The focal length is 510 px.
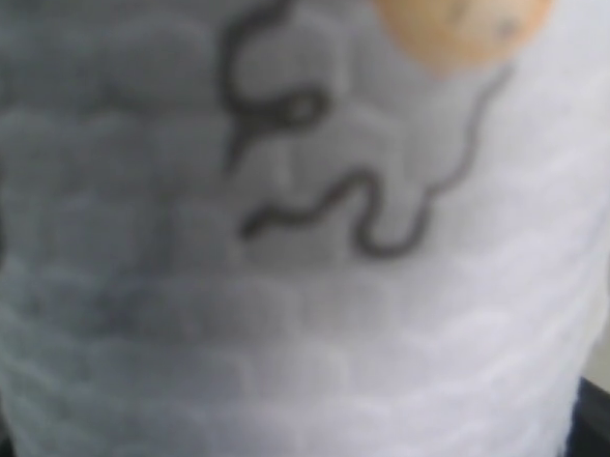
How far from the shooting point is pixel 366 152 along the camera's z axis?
0.157 feet

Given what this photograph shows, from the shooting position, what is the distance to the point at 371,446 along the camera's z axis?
0.059 metres

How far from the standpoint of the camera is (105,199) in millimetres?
49

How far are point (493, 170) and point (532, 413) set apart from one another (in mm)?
36

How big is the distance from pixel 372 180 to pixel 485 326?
0.023 m

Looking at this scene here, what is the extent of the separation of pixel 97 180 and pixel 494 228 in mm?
40

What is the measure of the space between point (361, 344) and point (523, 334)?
2.1 cm

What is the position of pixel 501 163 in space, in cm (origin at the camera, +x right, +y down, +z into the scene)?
(2.0, -0.7, 5.1)

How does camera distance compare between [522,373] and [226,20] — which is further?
[522,373]

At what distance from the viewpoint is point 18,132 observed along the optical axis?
1.90 inches

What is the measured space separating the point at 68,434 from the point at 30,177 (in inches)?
1.23

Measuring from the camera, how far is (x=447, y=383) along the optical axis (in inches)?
2.33

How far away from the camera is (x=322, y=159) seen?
0.048 metres

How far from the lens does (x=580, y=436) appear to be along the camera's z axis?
0.076 m

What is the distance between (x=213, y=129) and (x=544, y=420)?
59 mm

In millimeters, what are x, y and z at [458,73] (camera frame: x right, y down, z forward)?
(14, -14, 46)

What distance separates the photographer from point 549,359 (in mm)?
66

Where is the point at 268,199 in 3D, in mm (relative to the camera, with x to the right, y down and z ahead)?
(-3, -3, 49)

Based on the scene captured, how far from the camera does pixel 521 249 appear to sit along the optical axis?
56 mm
